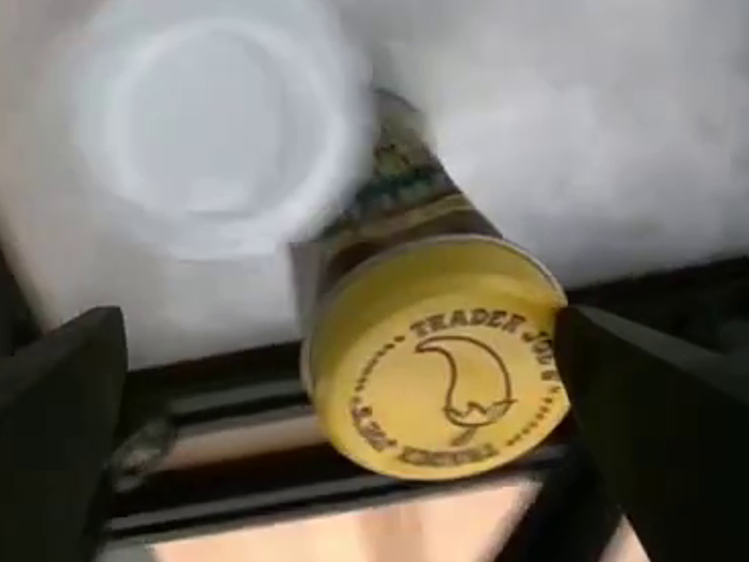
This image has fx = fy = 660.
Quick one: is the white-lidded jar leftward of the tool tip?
yep

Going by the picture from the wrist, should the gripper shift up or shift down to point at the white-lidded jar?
up

